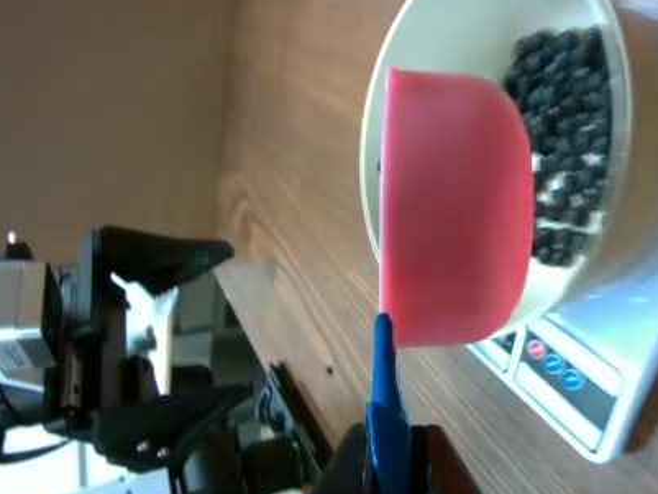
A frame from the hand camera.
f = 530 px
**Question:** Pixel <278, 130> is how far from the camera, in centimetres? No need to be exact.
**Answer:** It's roughly 72 centimetres from the lens.

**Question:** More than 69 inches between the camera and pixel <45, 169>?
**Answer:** no

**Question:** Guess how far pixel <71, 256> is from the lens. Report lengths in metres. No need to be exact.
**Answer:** Its depth is about 0.98 metres.

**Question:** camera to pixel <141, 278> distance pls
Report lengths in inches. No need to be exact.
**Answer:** Pixel <141, 278> sits about 15 inches away.

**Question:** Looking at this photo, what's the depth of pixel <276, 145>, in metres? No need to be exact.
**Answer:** Roughly 0.73 metres.

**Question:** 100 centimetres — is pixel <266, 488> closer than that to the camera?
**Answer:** yes

